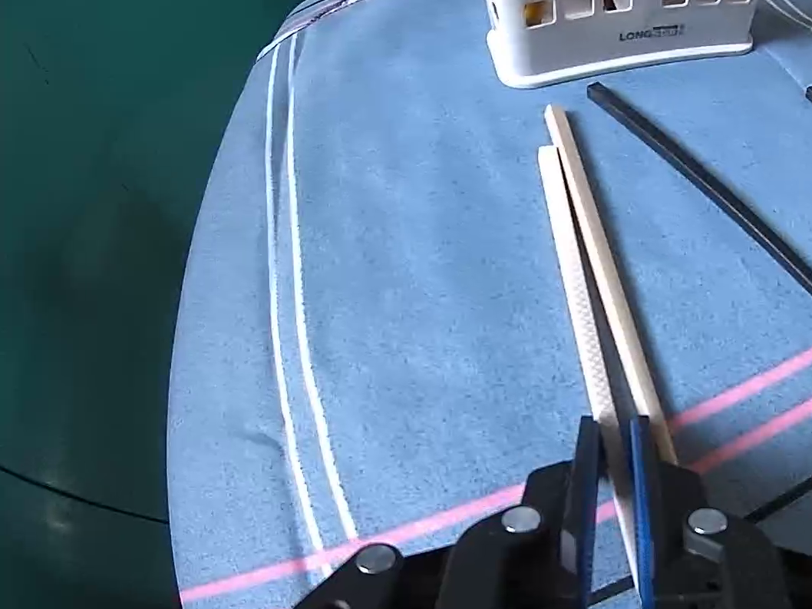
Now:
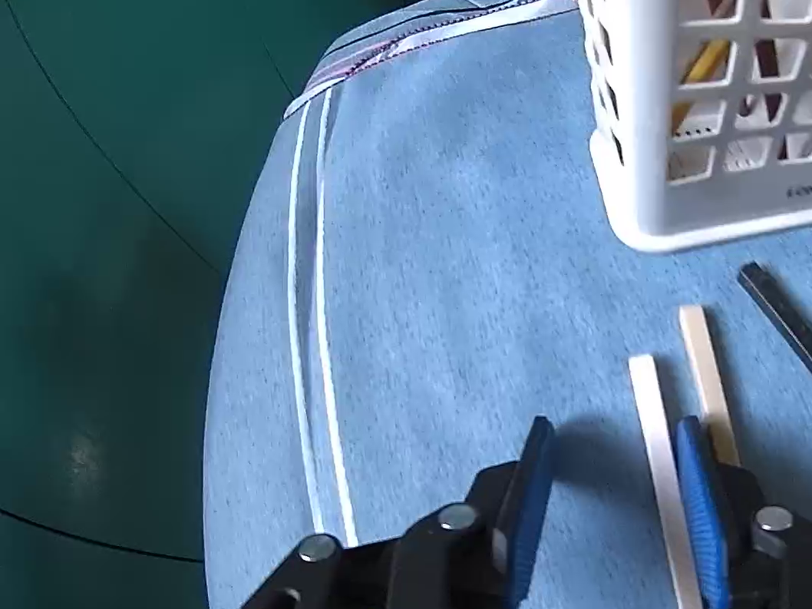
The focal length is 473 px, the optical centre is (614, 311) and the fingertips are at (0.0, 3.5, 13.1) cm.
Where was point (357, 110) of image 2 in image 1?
[318, 44]
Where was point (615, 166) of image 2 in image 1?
[496, 28]
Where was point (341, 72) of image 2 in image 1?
[303, 24]
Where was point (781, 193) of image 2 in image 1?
[615, 38]
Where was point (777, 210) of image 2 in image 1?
[616, 53]
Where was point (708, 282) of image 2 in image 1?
[566, 99]
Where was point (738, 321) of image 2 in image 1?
[588, 118]
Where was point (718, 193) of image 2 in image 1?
[568, 39]
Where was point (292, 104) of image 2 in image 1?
[262, 51]
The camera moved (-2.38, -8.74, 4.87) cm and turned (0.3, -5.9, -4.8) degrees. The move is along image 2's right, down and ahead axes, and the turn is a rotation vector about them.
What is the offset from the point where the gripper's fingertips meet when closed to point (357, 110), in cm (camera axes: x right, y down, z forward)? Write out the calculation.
Same point in image 1: (318, 44)
Lens distortion: too large to triangulate
Estimated depth ≈ 19.5 cm
Right of the camera ≈ -12.8 cm
Down from the camera ≈ -10.0 cm
Offset = (right, down, depth) - fingertips = (-12.8, -10.0, 19.5) - (0.0, 3.5, 13.1) = (-12.8, -13.5, 6.4) cm
Between the fingers? no
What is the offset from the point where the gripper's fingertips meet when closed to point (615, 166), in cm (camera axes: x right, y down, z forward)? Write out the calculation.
Same point in image 1: (496, 28)
Lens distortion: too large to triangulate
Estimated depth ≈ 14.5 cm
Right of the camera ≈ 0.0 cm
Down from the camera ≈ -4.6 cm
Offset = (right, down, depth) - fingertips = (0.0, -4.6, 14.5) - (0.0, 3.5, 13.1) = (0.0, -8.1, 1.4) cm
Between the fingers? no
